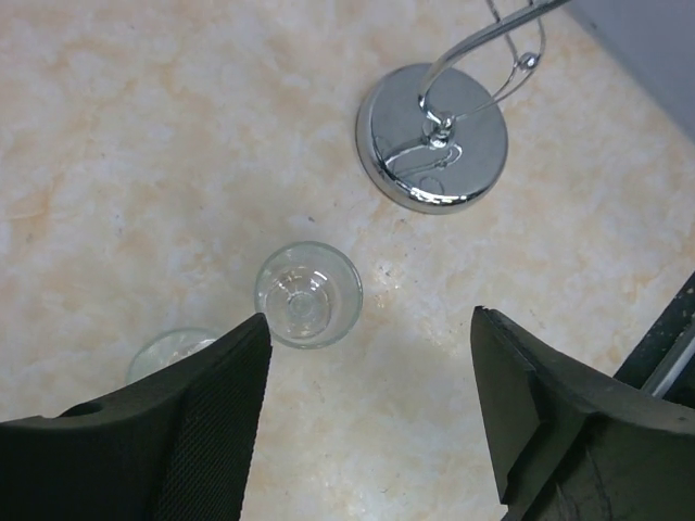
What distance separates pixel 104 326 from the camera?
37.9 cm

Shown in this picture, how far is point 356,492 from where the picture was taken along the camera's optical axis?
0.38m

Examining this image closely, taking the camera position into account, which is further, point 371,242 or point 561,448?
point 371,242

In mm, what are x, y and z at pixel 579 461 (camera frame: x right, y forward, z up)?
(37, 72, -32)

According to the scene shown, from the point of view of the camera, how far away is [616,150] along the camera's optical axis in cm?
47.9

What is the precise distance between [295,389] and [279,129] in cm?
22.9

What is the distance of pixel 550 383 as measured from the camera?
85mm

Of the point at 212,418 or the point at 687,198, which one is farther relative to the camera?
the point at 687,198

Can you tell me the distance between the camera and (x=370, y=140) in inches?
16.58

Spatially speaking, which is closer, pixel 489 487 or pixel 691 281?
pixel 489 487

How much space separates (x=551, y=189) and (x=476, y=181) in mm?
91

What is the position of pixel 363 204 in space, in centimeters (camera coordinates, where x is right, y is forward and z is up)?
(1.5, 42.8, 5.1)

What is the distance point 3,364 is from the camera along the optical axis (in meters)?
0.36

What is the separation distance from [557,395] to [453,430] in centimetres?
35.0

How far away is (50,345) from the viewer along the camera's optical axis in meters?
0.37

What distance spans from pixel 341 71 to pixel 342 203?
0.433 feet

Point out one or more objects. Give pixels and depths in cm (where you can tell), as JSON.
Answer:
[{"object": "glass", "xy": [307, 293]}, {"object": "shiny chrome wire rack", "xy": [432, 141]}, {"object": "beige counter", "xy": [72, 164], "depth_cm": 39.8}]

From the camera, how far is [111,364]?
14.78 inches
